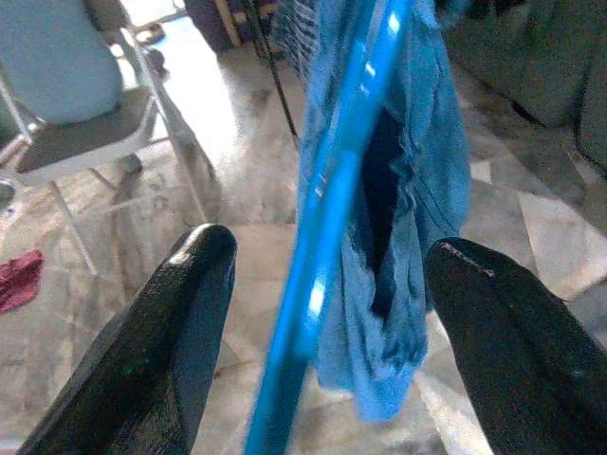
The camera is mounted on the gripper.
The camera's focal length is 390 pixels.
### How far back from the lens is pixel (62, 132), in metres?
1.011 meters

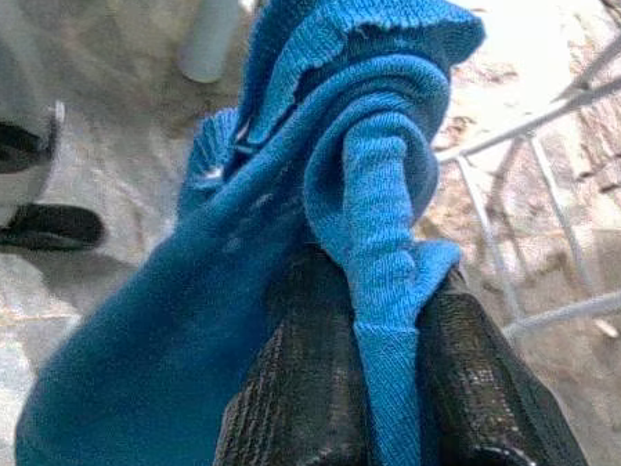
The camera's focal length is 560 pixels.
### How far back from the lens is the garment seen at (368, 163), in metres?
0.077 meters

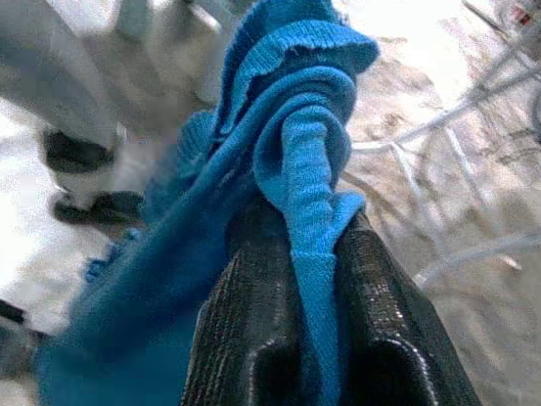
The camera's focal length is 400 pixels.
### How far back from the lens is pixel (353, 46), in metres?
0.085 meters

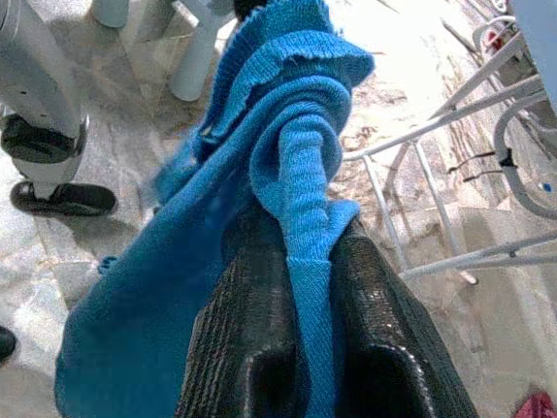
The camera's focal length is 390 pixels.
### How far back from the lens is the gathered cloth seen at (307, 213), in metres?
0.073 meters

